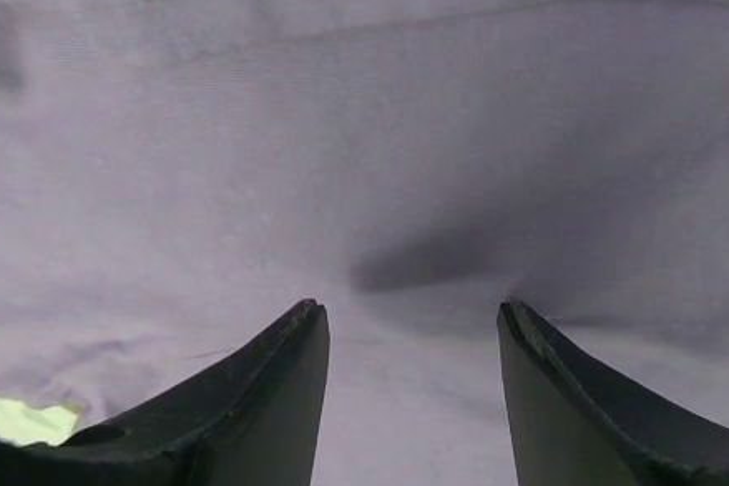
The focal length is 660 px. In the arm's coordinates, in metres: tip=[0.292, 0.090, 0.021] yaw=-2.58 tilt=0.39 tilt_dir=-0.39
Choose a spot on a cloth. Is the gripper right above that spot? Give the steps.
Cloth: pixel (412, 77)
Spot straight below the gripper: (423, 280)
Error right in the image ≈ -0.002 m
Error up in the image ≈ 0.051 m
Image right, in the arm's axes = (cos(yaw), sin(yaw)) = (cos(-2.58), sin(-2.58)) = (-0.846, -0.533)
Image up, in the arm's axes = (-sin(yaw), cos(yaw)) = (0.533, -0.846)
Move = error right × image right + error up × image up = -0.002 × (-0.846, -0.533) + 0.051 × (0.533, -0.846) = (0.029, -0.042) m
New position = tip + move = (0.292, 0.090) + (0.029, -0.042) = (0.321, 0.048) m
Distance to move = √(0.029² + (-0.042)²) = 0.051 m
Lined up (within 0.02 m)? 0.051 ≥ 0.02, so no
